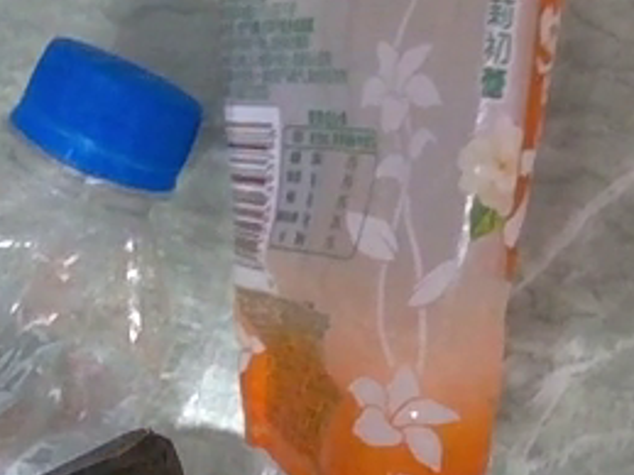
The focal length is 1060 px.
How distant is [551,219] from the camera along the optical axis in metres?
0.220

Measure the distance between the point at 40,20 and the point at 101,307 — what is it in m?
0.062

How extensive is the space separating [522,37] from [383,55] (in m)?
0.022

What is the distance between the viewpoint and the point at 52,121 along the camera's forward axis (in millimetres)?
196

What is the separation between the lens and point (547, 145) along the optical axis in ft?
0.715

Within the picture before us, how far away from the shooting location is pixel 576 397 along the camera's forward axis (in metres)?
0.224

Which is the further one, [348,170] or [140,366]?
[140,366]

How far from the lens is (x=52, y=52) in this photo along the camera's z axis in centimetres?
20.1

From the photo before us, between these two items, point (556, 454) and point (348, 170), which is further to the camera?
point (556, 454)

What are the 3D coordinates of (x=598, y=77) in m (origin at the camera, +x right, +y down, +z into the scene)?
(0.058, -0.033, 0.214)

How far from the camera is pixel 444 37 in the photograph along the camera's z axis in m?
0.159

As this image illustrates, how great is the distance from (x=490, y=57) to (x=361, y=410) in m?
0.055

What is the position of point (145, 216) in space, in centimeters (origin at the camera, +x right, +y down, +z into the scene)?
(-3.5, -0.4, 23.5)

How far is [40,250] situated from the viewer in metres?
0.207

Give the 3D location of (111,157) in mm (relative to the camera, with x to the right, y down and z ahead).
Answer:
(-34, -13, 195)

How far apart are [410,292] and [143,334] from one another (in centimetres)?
8.6

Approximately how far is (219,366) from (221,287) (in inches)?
0.68

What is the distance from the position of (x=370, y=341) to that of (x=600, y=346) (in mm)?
83

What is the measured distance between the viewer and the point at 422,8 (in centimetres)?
16.1

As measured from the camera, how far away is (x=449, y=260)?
15.5 cm
